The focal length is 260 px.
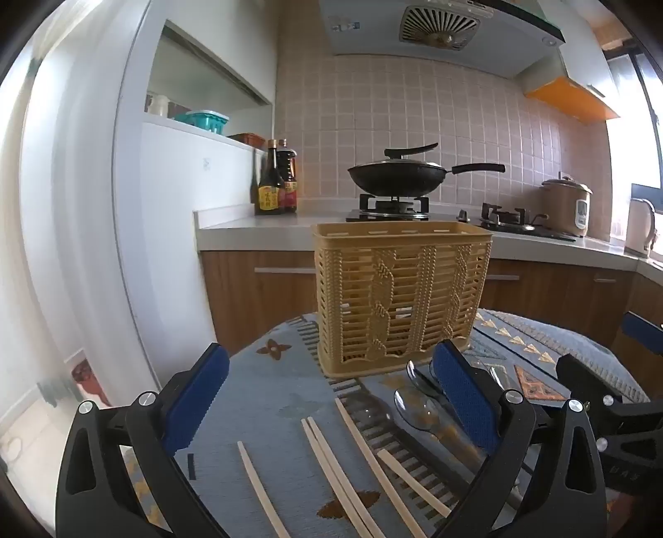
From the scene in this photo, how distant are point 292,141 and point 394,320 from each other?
96.5 centimetres

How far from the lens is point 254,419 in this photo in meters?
0.186

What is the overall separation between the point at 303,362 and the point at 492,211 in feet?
2.651

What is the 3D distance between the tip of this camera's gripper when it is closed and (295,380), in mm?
130

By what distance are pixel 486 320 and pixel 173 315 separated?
556 mm

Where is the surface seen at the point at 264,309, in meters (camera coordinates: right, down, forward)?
(-0.153, 0.080, 0.565)

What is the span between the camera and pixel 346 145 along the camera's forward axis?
94.2 cm

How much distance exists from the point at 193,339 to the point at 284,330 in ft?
1.054

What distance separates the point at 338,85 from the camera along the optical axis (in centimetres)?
85.8

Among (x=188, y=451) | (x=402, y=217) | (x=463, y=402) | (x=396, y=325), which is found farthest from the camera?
(x=402, y=217)

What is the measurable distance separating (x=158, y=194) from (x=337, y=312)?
1.307 feet

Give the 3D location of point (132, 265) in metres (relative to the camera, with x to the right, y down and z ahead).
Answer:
(-0.318, -0.015, 0.316)

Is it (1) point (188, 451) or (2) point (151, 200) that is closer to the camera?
(1) point (188, 451)

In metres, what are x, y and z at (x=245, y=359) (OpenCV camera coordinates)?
(-0.097, 0.095, 0.263)

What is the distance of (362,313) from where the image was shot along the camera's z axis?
218 mm

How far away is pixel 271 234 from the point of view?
1.628 ft

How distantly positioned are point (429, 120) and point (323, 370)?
1054 mm

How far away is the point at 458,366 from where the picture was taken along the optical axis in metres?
0.084

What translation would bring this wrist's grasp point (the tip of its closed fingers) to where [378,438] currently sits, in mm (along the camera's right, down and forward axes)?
(36, 93, 36)

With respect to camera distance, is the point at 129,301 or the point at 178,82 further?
the point at 178,82

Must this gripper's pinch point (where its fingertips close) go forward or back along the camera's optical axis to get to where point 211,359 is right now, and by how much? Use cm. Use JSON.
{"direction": "back", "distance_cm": 3.7}

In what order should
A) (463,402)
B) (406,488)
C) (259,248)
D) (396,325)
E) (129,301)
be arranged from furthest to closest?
(259,248)
(129,301)
(396,325)
(406,488)
(463,402)

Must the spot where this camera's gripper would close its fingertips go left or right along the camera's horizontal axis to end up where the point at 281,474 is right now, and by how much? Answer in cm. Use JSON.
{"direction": "left", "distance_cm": 3.5}

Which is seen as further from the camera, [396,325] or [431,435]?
[396,325]

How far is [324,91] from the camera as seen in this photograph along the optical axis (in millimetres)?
871

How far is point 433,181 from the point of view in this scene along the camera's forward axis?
0.642 metres

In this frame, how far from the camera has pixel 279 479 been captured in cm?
13.2
